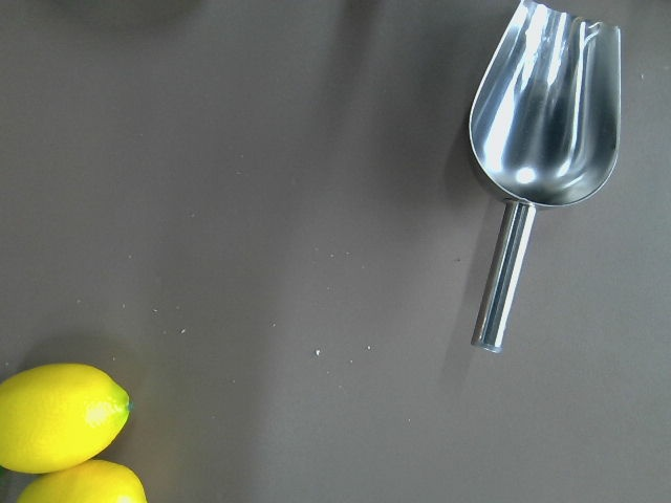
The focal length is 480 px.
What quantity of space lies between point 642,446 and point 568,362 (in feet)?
0.284

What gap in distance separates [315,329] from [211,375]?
82 millimetres

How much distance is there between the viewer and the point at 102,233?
1.130ft

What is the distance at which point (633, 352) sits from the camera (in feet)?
1.159

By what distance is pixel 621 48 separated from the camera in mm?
340

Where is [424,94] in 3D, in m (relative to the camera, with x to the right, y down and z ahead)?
(0.061, -0.109, 0.341)

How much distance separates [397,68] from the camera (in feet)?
1.114

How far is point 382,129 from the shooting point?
34.2cm

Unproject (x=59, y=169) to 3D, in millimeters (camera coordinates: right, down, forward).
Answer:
(-196, -57, 341)

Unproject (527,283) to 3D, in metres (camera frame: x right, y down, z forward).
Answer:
(0.138, 0.024, 0.349)

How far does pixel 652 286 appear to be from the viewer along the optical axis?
1.150 feet

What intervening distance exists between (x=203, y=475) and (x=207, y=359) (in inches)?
3.39

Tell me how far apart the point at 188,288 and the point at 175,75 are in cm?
15.0

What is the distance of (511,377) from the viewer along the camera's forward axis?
0.354 m

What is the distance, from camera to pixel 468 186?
345mm

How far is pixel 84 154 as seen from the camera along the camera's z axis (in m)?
0.341

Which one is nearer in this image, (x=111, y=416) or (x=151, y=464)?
(x=111, y=416)

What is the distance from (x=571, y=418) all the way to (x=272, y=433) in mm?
220

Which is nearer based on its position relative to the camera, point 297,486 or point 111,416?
point 111,416

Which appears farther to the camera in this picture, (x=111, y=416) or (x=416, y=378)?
(x=416, y=378)

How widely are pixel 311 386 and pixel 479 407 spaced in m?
0.124
